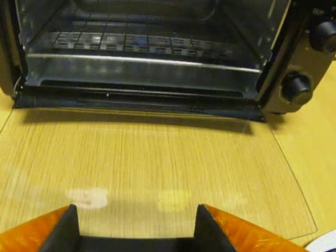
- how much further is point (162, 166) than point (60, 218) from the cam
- 3.3 inches
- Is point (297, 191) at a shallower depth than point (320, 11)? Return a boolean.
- False
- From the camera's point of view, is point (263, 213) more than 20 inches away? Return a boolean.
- False
